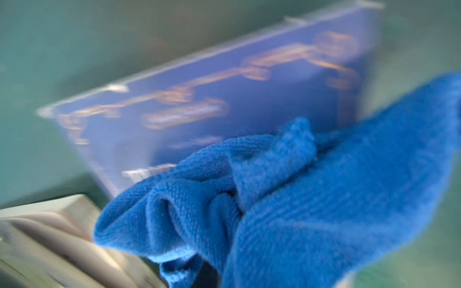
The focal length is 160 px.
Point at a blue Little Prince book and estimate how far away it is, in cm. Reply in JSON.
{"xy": [293, 70], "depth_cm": 6.2}
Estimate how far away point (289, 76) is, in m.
0.06
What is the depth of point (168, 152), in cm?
8.6
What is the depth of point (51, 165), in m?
0.11
